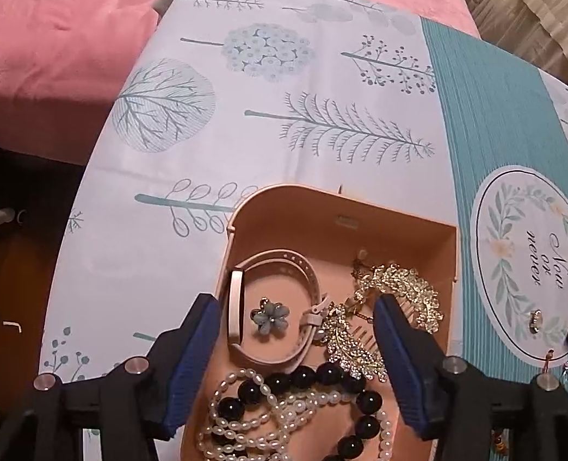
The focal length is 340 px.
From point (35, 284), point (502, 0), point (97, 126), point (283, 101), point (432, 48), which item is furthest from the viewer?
point (502, 0)

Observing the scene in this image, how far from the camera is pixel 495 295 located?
0.750ft

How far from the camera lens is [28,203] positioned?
81.0 cm

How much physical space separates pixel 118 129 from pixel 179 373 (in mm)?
215

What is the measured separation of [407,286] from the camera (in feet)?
0.627

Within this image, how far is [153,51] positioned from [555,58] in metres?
1.276

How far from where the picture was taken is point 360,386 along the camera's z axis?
0.177 m

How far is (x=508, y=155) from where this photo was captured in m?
0.287

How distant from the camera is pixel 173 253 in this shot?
8.14 inches

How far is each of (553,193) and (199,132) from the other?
369 millimetres

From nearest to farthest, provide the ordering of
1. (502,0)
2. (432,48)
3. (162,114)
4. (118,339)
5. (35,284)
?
1. (118,339)
2. (162,114)
3. (432,48)
4. (35,284)
5. (502,0)

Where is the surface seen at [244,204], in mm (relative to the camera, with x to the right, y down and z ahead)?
(-21, -13, 171)

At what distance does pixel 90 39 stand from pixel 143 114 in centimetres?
38.1

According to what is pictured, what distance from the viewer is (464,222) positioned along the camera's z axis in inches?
9.77

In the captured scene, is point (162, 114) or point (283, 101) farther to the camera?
point (283, 101)

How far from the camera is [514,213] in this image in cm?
26.1

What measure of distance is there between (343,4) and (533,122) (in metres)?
0.284

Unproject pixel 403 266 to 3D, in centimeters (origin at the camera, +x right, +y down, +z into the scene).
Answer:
(8.2, 2.5, 22.0)

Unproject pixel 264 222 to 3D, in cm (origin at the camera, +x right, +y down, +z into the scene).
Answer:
(-1.2, -0.5, 19.6)

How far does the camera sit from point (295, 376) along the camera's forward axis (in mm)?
178

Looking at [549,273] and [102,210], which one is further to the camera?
[549,273]

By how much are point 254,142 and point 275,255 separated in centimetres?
9.4

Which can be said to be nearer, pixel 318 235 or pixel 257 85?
pixel 318 235
